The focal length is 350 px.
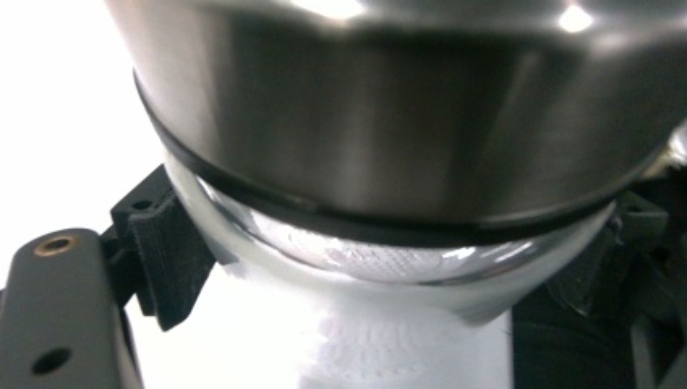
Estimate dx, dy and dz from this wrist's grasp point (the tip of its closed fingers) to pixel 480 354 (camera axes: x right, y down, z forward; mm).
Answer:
(66, 87, 73)

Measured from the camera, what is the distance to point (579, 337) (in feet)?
0.621

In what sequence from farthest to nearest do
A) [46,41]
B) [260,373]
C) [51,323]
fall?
[46,41]
[260,373]
[51,323]

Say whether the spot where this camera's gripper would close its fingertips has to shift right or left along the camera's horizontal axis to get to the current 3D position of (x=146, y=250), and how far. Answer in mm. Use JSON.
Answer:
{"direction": "left", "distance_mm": 46}

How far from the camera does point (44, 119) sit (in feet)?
0.820

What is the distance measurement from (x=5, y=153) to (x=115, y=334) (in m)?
0.266

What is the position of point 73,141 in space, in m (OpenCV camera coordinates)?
(-0.186, -0.037, 0.241)

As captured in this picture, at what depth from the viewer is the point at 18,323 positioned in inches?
2.05

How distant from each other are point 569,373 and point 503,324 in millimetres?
39

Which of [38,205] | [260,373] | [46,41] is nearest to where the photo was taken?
[260,373]

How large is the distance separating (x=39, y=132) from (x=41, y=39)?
113mm

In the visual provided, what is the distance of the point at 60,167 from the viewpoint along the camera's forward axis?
0.751ft

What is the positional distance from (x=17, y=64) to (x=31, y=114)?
65 millimetres

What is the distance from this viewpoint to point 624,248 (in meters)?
0.070

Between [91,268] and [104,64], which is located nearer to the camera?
[91,268]

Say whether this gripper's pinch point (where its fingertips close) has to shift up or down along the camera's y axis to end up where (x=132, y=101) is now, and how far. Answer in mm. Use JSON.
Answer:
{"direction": "up", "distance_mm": 66}

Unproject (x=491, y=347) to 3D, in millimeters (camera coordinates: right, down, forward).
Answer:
(77, 80, 183)

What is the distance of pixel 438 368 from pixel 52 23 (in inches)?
16.21

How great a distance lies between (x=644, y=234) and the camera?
2.72 inches

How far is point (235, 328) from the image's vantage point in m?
0.181

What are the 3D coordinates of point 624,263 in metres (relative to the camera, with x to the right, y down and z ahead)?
(0.058, 0.014, 0.071)

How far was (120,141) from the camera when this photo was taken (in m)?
0.243

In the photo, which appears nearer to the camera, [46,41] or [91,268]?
[91,268]

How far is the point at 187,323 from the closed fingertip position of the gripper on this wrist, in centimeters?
13.4

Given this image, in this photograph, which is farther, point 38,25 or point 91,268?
point 38,25

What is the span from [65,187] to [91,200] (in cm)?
2.2

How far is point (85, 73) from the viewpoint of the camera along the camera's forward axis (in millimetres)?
279
